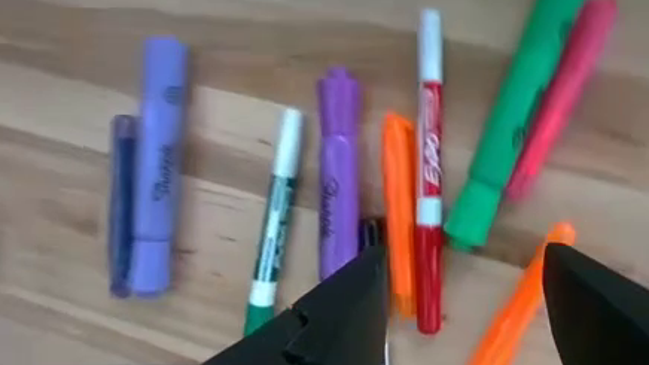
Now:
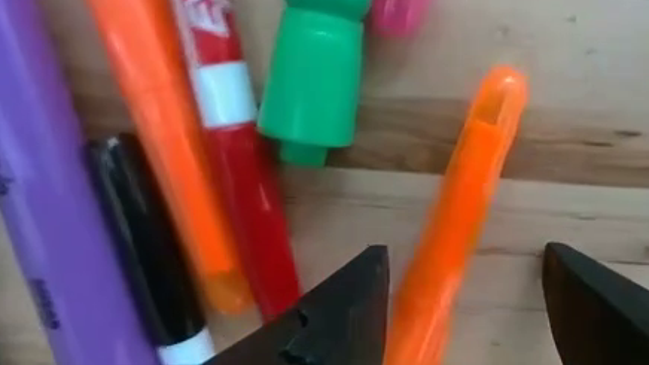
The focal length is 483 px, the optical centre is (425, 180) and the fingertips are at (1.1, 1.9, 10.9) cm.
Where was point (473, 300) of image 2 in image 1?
[532, 341]
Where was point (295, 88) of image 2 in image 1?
[465, 216]
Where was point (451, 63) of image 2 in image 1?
[539, 214]
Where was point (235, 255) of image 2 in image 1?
[414, 288]
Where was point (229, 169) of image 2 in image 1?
[423, 245]
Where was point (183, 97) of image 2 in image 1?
[410, 208]
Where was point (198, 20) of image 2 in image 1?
[428, 176]
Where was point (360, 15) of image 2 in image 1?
[501, 188]
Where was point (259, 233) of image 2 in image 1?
[429, 279]
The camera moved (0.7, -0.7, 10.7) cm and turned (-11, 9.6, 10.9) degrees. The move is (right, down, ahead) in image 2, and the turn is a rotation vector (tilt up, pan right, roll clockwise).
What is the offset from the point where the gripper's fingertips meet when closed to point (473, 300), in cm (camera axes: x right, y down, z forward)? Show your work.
In image 1: (532, 341)
Lens distortion: small
Corrected for the turn = (532, 341) rotated by (11, -9.6, -10.9) degrees = (465, 227)
Parallax in y = 227 - 300 = -73 px
Pixels from centre = 227 - 180 = 47 px
Depth = (focal length · move down - pixels from centre · move ahead) / parallax = (483 · (-0.7) - 47 · 10.7) / (-73) = (-338.1 - 502.9) / (-73) = -841 / (-73) = 11.5 cm
Right of the camera = (x - centre x) · depth / focal length = (473 - 425) · 11.5 / 483 = 1.1 cm
Down from the camera = (y - centre y) · depth / focal length = (300 - 180) · 11.5 / 483 = 2.9 cm
Offset = (right, down, depth) - fingertips = (1.1, 2.9, 11.5) - (1.1, 1.9, 10.9) = (0.0, 1.0, 0.6) cm
If I closed now, would that point be between the fingertips? maybe
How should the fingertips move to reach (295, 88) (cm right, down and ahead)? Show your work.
In image 1: (465, 216)
Lens distortion: small
Corrected for the turn = (465, 216) rotated by (11, -9.6, -10.9) degrees = (381, 123)
Parallax in x = 381 - 295 = 86 px
Pixels from centre = 381 - 425 = -44 px
Depth = (focal length · move right - pixels from centre · move ahead) / parallax = (483 · 0.7 - (-44) · 10.7) / 86 = (338.1 - (-470.8)) / 86 = 808.9 / 86 = 9.4 cm
Right of the camera = (x - centre x) · depth / focal length = (295 - 425) · 9.4 / 483 = -2.5 cm
Down from the camera = (y - centre y) · depth / focal length = (88 - 180) · 9.4 / 483 = -1.8 cm
Offset = (right, down, depth) - fingertips = (-2.5, -1.8, 9.4) - (1.1, 1.9, 10.9) = (-3.6, -3.7, -1.5) cm
If I closed now, would that point be between the fingertips? no
